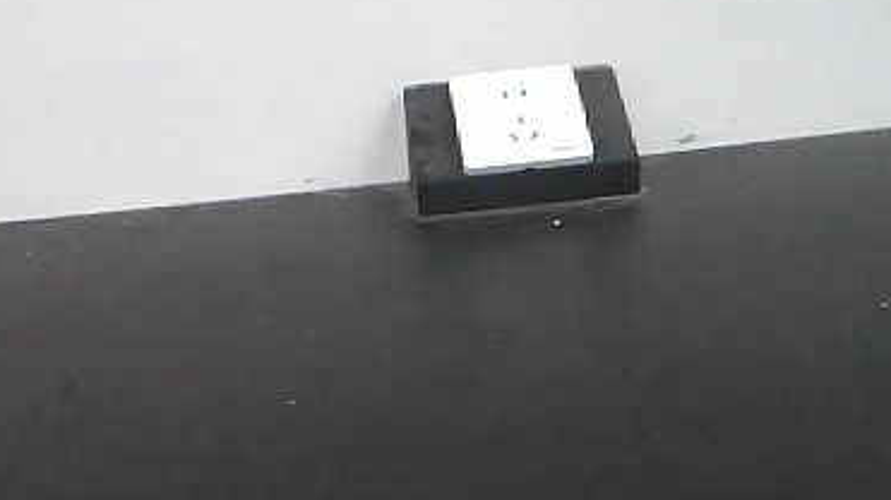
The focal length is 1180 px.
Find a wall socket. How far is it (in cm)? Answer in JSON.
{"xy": [522, 118], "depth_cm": 80.0}
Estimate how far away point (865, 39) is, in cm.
84.6
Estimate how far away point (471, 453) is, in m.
0.491
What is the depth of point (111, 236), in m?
0.801
